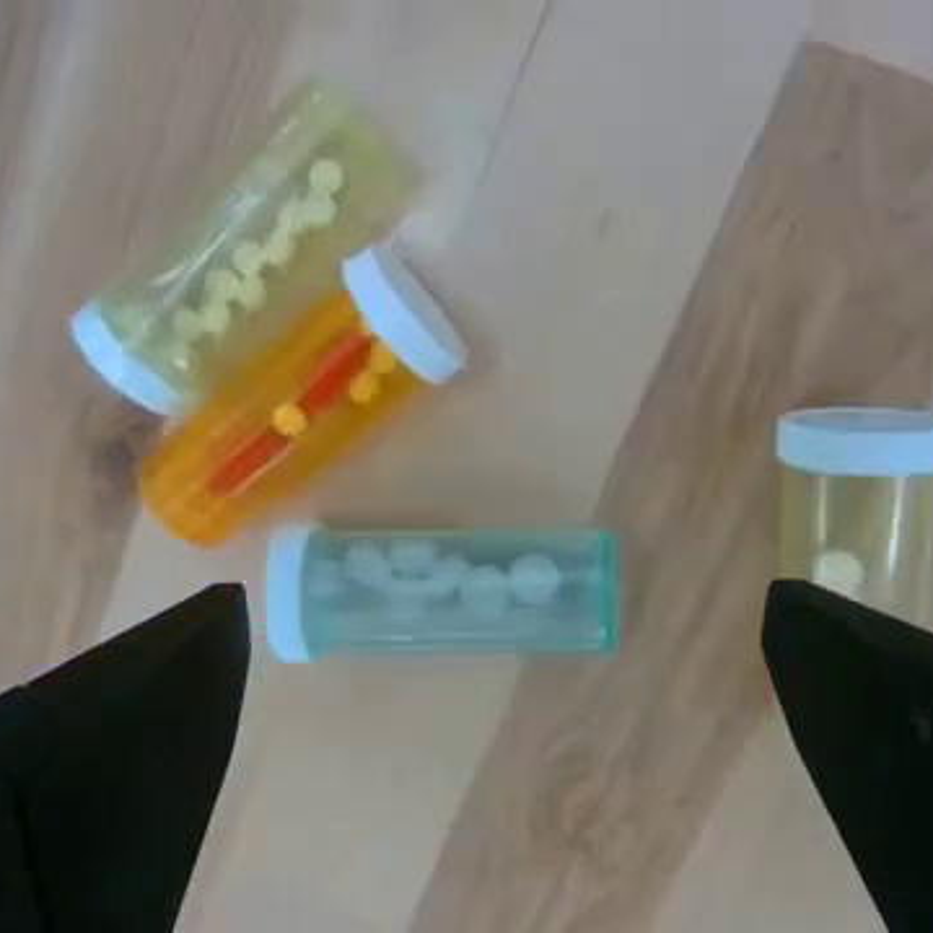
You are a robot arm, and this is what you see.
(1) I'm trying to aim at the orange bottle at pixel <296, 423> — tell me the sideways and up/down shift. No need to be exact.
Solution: left 37 millimetres; up 10 millimetres
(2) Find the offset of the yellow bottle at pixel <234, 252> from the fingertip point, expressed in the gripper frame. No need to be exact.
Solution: left 49 millimetres; up 41 millimetres; forward 67 millimetres
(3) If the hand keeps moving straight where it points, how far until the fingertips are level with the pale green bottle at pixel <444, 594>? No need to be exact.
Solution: 44 millimetres
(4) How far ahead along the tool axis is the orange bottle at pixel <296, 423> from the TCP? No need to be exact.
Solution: 55 millimetres
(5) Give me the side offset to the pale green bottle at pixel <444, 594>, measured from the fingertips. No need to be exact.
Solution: left 9 millimetres
